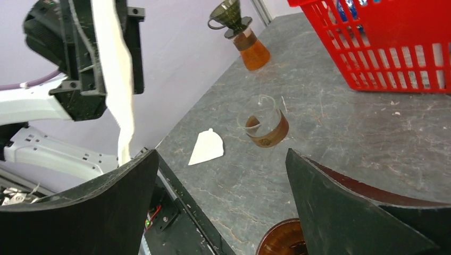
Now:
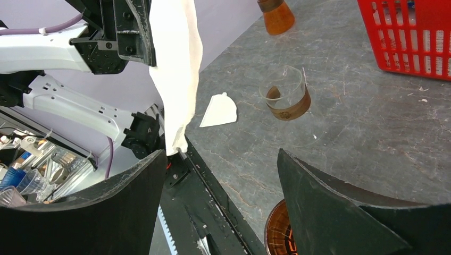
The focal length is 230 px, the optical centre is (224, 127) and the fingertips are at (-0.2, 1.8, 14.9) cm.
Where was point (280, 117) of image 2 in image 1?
[260, 144]
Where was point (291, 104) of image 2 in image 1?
[270, 131]
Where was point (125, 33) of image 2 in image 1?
[85, 70]
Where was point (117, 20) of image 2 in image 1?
[80, 61]
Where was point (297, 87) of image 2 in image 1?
[272, 113]
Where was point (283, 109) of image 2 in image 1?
[262, 136]
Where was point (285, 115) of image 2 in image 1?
[265, 141]
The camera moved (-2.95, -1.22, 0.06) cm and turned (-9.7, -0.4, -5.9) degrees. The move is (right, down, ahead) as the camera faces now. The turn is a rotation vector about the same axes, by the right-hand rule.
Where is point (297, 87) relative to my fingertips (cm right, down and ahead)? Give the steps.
In image 1: (272, 113)
Lens distortion: small
Without the rotation = (272, 113) rotated by (9.7, 0.4, 5.9) degrees = (278, 78)
Parallax in x = 278 - 297 = -19 px
Pixels from centre = 278 - 224 = 54 px
Depth = (focal length · move right - pixels from centre · move ahead) / parallax = (230 · (-2.95) - 54 · 0.06) / (-19) = (-678.5 - 3.24) / (-19) = -681.74 / (-19) = 35.9 cm
Right of the camera ≈ 11.3 cm
Down from the camera ≈ -6.4 cm
From the fingertips = (right, down, depth) - fingertips = (11.3, -6.4, 35.9) - (-0.2, 1.8, 14.9) = (11.5, -8.2, 21.0) cm
Between the fingers? no
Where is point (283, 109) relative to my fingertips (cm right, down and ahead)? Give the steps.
In image 1: (262, 136)
Lens distortion: small
Without the rotation = (262, 136) rotated by (9.7, 0.4, 5.9) degrees = (265, 101)
Parallax in x = 265 - 283 = -18 px
Pixels from centre = 265 - 224 = 41 px
Depth = (focal length · move right - pixels from centre · move ahead) / parallax = (230 · (-2.95) - 41 · 0.06) / (-18) = (-678.5 - 2.46) / (-18) = -680.96 / (-18) = 37.8 cm
Right of the camera = (x - centre x) · depth / focal length = (283 - 224) · 37.8 / 230 = 9.7 cm
Down from the camera = (y - centre y) · depth / focal length = (109 - 127) · 37.8 / 230 = -3.0 cm
From the fingertips = (right, down, depth) - fingertips = (9.7, -3.0, 37.8) - (-0.2, 1.8, 14.9) = (9.9, -4.8, 22.9) cm
Between the fingers? no
